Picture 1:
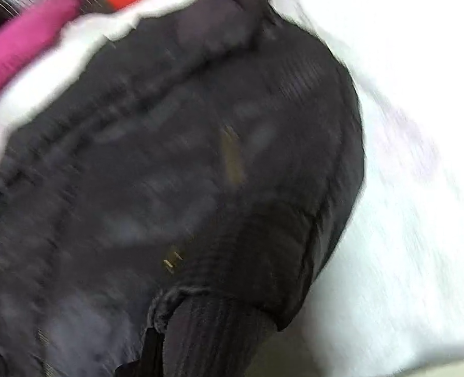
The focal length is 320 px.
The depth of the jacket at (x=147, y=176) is 25.3 centimetres.
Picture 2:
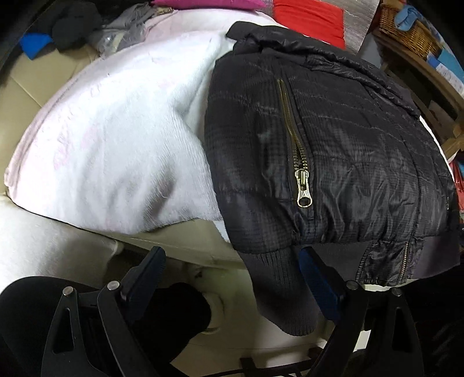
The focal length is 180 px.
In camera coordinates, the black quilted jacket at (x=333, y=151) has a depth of 13.2 centimetres.
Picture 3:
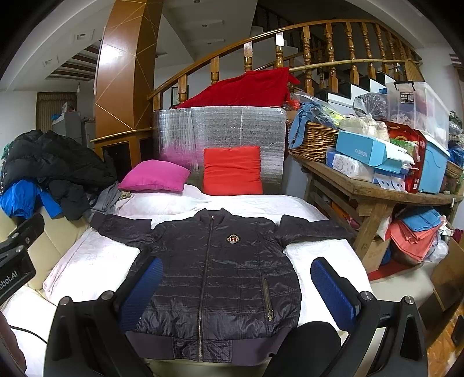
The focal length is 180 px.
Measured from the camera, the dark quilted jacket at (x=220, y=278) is 48.0 centimetres away.
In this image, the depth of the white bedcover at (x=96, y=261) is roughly 51.0 centimetres.
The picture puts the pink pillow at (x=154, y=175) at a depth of 89.8 centimetres.
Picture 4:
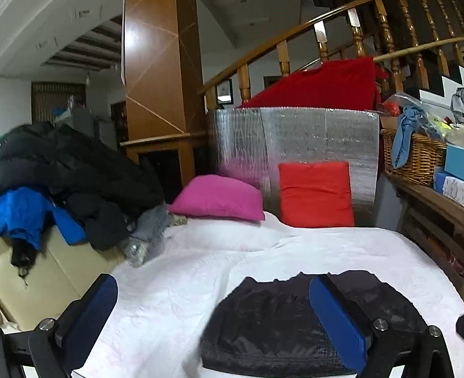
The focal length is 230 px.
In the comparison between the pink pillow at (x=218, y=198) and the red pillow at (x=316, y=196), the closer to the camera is the pink pillow.
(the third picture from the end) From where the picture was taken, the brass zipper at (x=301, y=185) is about 12.8 centimetres away.
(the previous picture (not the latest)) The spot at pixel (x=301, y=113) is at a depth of 82.5 centimetres.
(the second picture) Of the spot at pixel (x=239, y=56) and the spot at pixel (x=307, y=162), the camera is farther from the spot at pixel (x=239, y=56).
